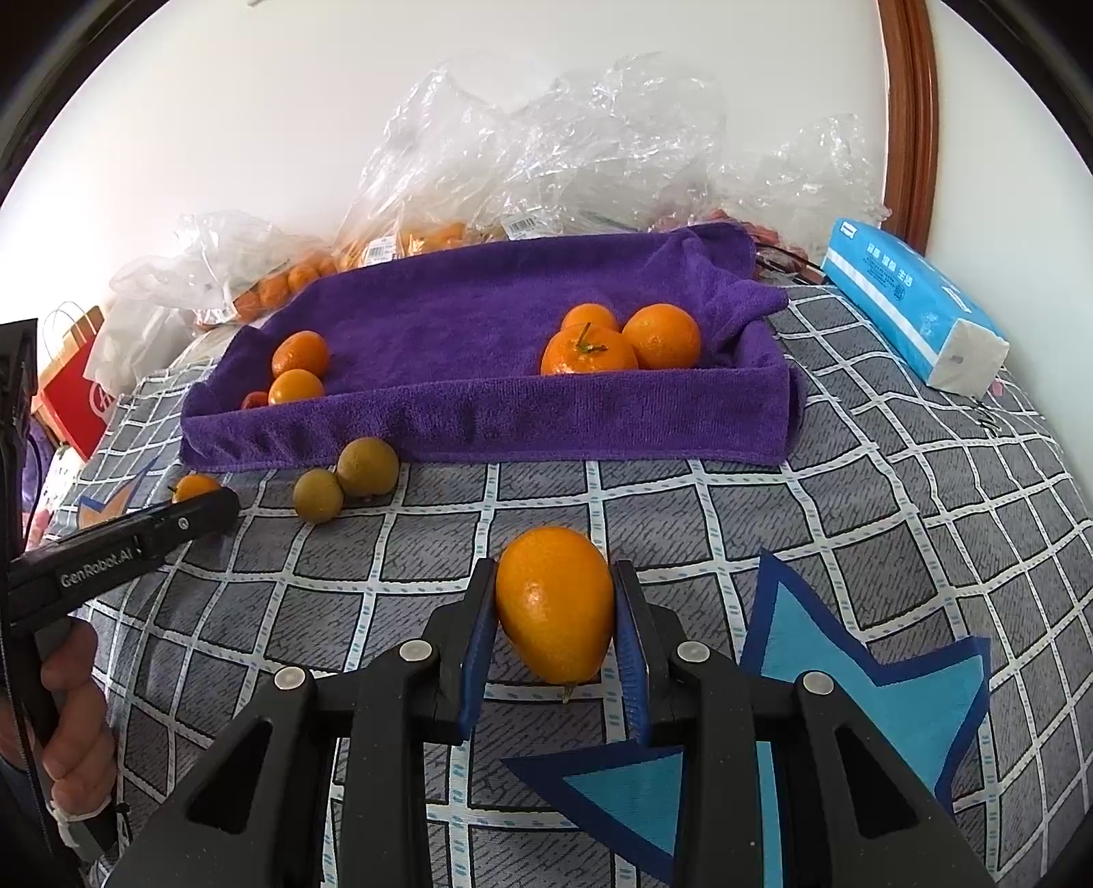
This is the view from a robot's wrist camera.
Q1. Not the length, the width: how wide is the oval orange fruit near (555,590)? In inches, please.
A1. Approximately 1.1 in.

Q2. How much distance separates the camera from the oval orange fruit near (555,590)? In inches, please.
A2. Approximately 3.7 in.

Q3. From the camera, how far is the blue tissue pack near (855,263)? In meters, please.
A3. Approximately 0.231 m.

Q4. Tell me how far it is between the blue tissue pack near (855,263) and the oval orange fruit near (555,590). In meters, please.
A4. Approximately 0.322 m.

